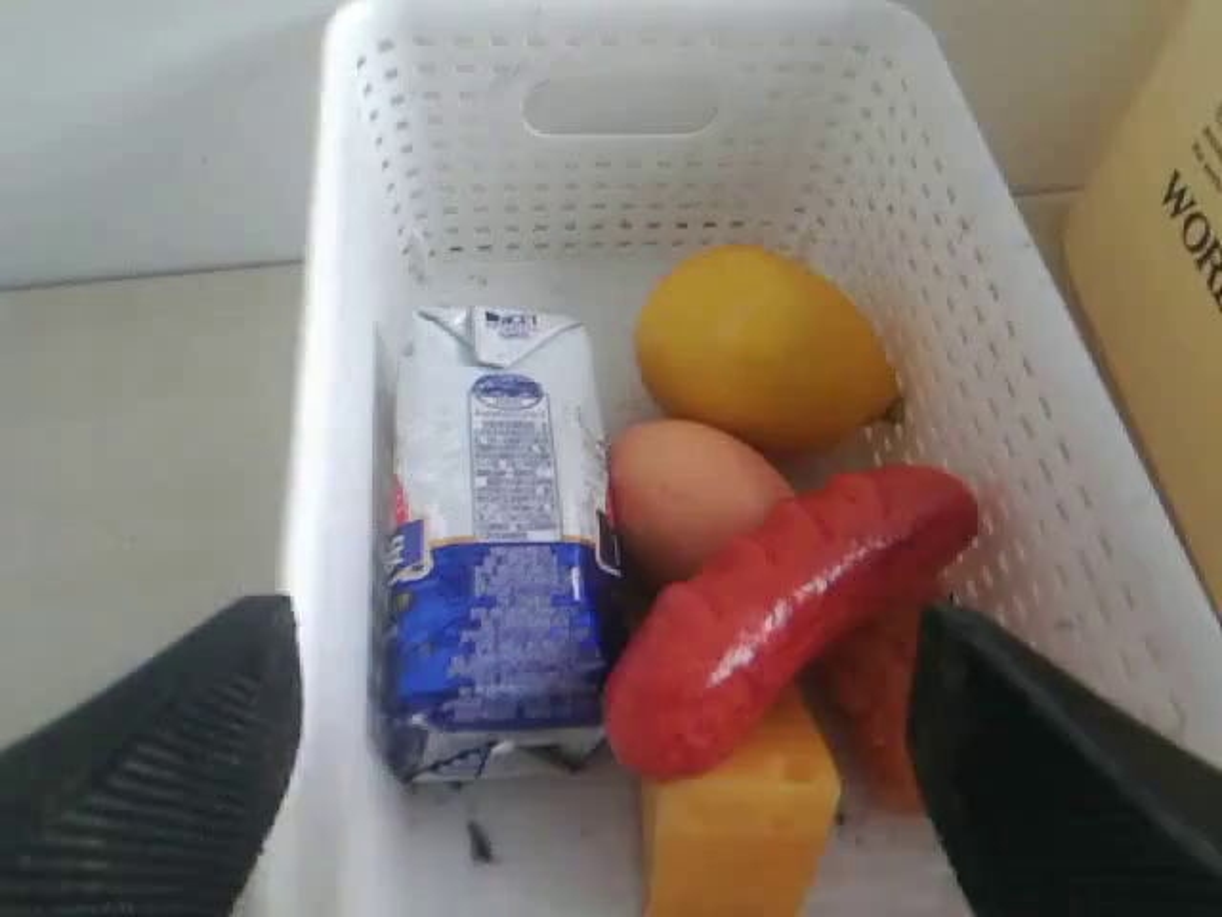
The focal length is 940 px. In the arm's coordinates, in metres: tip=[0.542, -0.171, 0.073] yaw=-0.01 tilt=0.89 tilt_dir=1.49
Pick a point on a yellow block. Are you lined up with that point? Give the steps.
Yellow block: at (739, 824)
Going straight down, the gripper lands at: (573, 795)
Gap right in the image ≈ 0.027 m
Gap up in the image ≈ -0.011 m
Image right, in the arm's axes = (cos(yaw), sin(yaw)) = (cos(-0.01), sin(-0.01)) = (1.000, -0.010)
Image up, in the arm's axes = (-sin(yaw), cos(yaw)) = (0.010, 1.000)
Move = gap right · image right + gap up · image up = 0.027 · (1.000, -0.010) + (-0.011) · (0.010, 1.000) = (0.027, -0.011) m
Target = tip + move = (0.542, -0.171) + (0.027, -0.011) = (0.569, -0.182) m
Length of the move = √(0.027² + (-0.011)²) = 0.029 m
Lined up (within 0.02 m)? 0.029 ≥ 0.02, so no
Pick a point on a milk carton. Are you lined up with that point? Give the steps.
Milk carton: at (497, 533)
Going straight down, the gripper lands at: (573, 795)
Gap right in the image ≈ -0.018 m
Gap up in the image ≈ 0.042 m
Image right, in the arm's axes = (cos(yaw), sin(yaw)) = (cos(-0.01), sin(-0.01)) = (1.000, -0.010)
Image up, in the arm's axes = (-sin(yaw), cos(yaw)) = (0.010, 1.000)
Move = gap right · image right + gap up · image up = -0.018 · (1.000, -0.010) + 0.042 · (0.010, 1.000) = (-0.018, 0.042) m
Target = tip + move = (0.542, -0.171) + (-0.018, 0.042) = (0.524, -0.129) m
Length of the move = √((-0.018)² + 0.042²) = 0.046 m
Lined up (within 0.02 m)? 0.046 ≥ 0.02, so no
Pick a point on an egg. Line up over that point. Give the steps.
Egg: at (688, 493)
Going straight down, the gripper lands at: (573, 795)
Gap right in the image ≈ 0.023 m
Gap up in the image ≈ 0.059 m
Image right, in the arm's axes = (cos(yaw), sin(yaw)) = (cos(-0.01), sin(-0.01)) = (1.000, -0.010)
Image up, in the arm's axes = (-sin(yaw), cos(yaw)) = (0.010, 1.000)
Move = gap right · image right + gap up · image up = 0.023 · (1.000, -0.010) + 0.059 · (0.010, 1.000) = (0.024, 0.059) m
Target = tip + move = (0.542, -0.171) + (0.024, 0.059) = (0.566, -0.112) m
Length of the move = √(0.024² + 0.059²) = 0.064 m
Lined up before moving (within 0.02 m)? 0.064 ≥ 0.02, so no
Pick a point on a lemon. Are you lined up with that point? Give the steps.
Lemon: at (758, 346)
Going straight down, the gripper lands at: (573, 795)
Gap right in the image ≈ 0.041 m
Gap up in the image ≈ 0.095 m
Image right, in the arm's axes = (cos(yaw), sin(yaw)) = (cos(-0.01), sin(-0.01)) = (1.000, -0.010)
Image up, in the arm's axes = (-sin(yaw), cos(yaw)) = (0.010, 1.000)
Move = gap right · image right + gap up · image up = 0.041 · (1.000, -0.010) + 0.095 · (0.010, 1.000) = (0.042, 0.095) m
Target = tip + move = (0.542, -0.171) + (0.042, 0.095) = (0.584, -0.076) m
Length of the move = √(0.042² + 0.095²) = 0.104 m
Lined up (within 0.02 m)? 0.104 ≥ 0.02, so no
